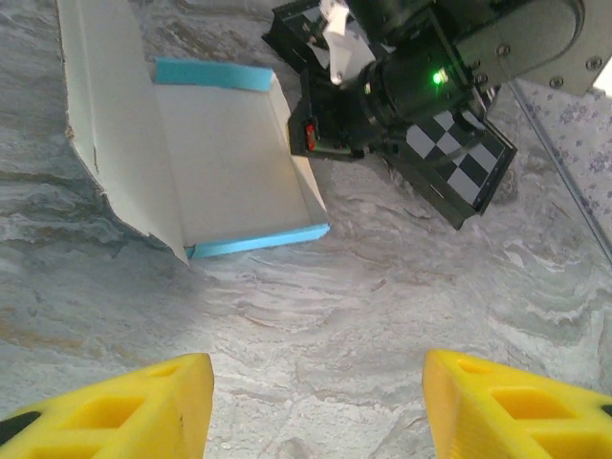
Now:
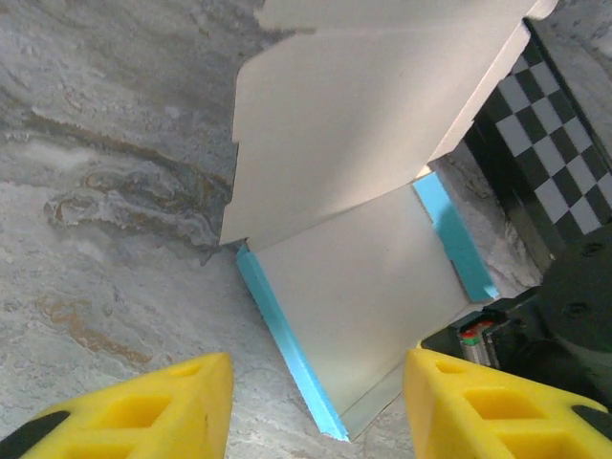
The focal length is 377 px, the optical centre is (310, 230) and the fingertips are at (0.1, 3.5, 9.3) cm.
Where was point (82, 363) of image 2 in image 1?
[18, 359]
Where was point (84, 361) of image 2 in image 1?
[19, 357]
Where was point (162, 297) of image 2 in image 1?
[81, 291]
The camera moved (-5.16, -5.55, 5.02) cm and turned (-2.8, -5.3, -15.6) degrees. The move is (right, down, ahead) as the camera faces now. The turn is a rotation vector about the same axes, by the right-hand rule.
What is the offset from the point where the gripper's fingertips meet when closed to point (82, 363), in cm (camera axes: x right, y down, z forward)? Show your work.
Same point in image 1: (18, 359)
Lens distortion: small
Without the rotation = (18, 359) rotated by (2.8, 5.3, 15.6) degrees = (53, 259)
Shift in y = 259 - 363 = -104 px
Pixels from centre = 259 - 230 = 29 px
Depth = (focal length * move down - pixels from centre * move ahead) / shift = (377 * (-5.55) - 29 * 5.02) / (-104) = (-2092.35 - 145.58) / (-104) = -2237.93 / (-104) = 21.5 cm
Right of the camera ~ -13.2 cm
Down from the camera ~ 7.7 cm
From the fingertips = (right, down, depth) - fingertips = (-13.2, 7.7, 21.5) - (0.1, 3.5, 9.3) = (-13.3, 4.2, 12.2) cm
Between the fingers? no
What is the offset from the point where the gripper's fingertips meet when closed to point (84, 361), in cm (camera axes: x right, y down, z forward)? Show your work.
Same point in image 1: (19, 357)
Lens distortion: small
Without the rotation = (19, 357) rotated by (2.8, 5.3, 15.6) degrees = (55, 258)
Shift in y = 258 - 361 = -103 px
Pixels from centre = 258 - 230 = 28 px
Depth = (focal length * move down - pixels from centre * move ahead) / shift = (377 * (-5.55) - 28 * 5.02) / (-103) = (-2092.35 - 140.56) / (-103) = -2232.91 / (-103) = 21.7 cm
Right of the camera ~ -13.2 cm
Down from the camera ~ 7.7 cm
From the fingertips = (right, down, depth) - fingertips = (-13.2, 7.7, 21.7) - (0.1, 3.5, 9.3) = (-13.3, 4.2, 12.4) cm
Between the fingers? no
